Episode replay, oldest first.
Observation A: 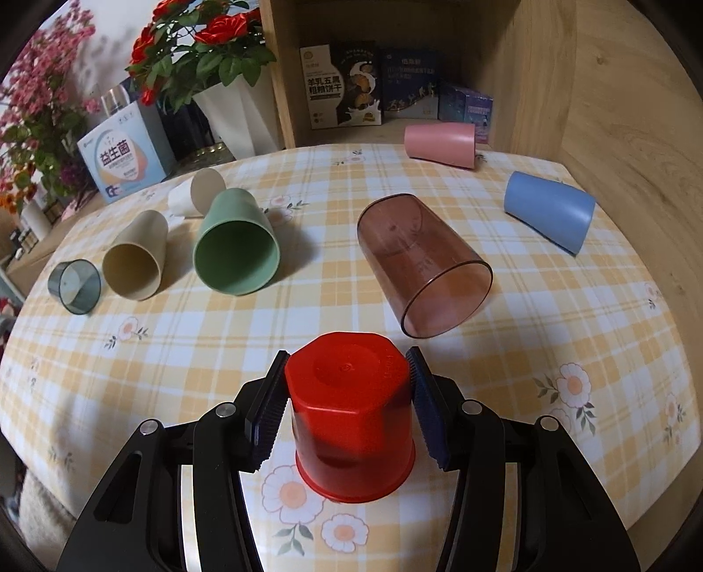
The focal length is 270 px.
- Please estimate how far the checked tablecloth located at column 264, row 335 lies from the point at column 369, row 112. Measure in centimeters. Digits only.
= 58.9
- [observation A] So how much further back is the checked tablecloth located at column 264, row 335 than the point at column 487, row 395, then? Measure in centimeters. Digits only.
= 4.5
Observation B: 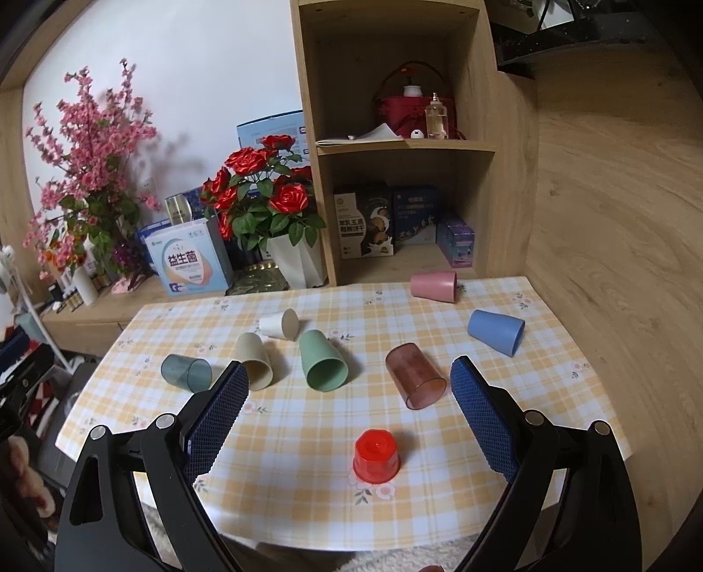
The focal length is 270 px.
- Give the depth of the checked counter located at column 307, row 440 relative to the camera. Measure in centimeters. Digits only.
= 36.5
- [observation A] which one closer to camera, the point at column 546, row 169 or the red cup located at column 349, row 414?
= red cup located at column 349, row 414
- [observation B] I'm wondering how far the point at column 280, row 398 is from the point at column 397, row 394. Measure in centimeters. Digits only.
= 19.8
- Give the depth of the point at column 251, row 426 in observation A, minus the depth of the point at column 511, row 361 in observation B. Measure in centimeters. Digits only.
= -36.8
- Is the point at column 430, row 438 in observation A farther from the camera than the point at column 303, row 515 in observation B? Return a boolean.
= False
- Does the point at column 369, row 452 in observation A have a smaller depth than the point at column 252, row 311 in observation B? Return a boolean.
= True
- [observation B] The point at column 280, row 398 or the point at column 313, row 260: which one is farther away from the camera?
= point at column 313, row 260
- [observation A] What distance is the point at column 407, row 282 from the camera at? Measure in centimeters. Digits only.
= 15.3
